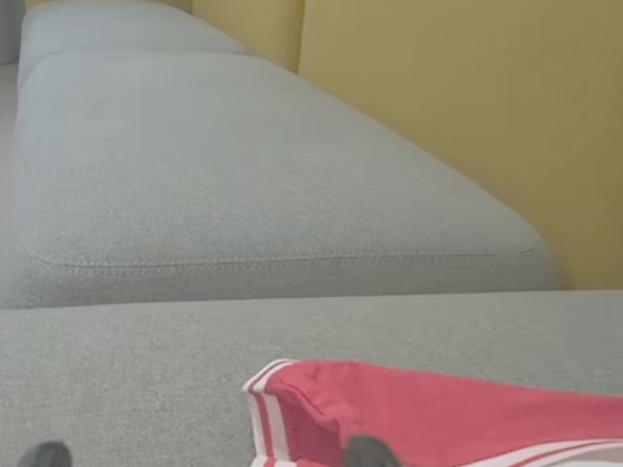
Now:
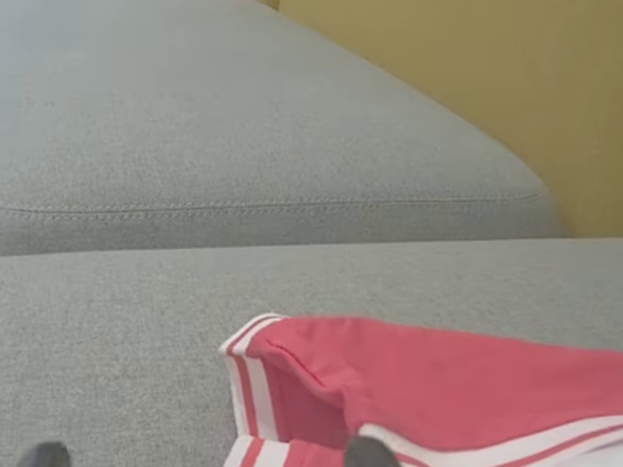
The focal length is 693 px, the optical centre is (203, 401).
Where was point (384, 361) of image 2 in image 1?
[376, 398]
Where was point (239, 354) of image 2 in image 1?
[258, 392]
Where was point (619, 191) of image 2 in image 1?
[612, 245]
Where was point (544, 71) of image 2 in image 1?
[541, 135]
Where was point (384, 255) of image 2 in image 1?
[387, 307]
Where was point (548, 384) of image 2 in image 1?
[512, 417]
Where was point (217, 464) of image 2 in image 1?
out of view
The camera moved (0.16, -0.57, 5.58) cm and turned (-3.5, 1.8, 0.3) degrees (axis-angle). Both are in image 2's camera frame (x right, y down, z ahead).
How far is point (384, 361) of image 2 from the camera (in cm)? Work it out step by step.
Same point in image 1: (376, 398)
Lens distortion: small
Corrected for the turn = (376, 398) rotated by (3.5, -1.8, -0.3) degrees = (353, 355)
Shift in x = 353 - 384 = -31 px
Pixels from centre = 353 - 203 = 150 px
Depth = (focal length * move right - pixels from centre * move ahead) / shift = (693 * 0.16 - 150 * 5.58) / (-31) = (110.88 - 837) / (-31) = -726.12 / (-31) = 23.4 cm
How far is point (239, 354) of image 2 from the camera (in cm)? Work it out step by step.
Same point in image 1: (258, 392)
Lens distortion: small
Corrected for the turn = (258, 392) rotated by (3.5, -1.8, -0.3) degrees = (236, 349)
Shift in y = 349 - 354 = -5 px, too small to triangulate
Depth ~ 24.6 cm
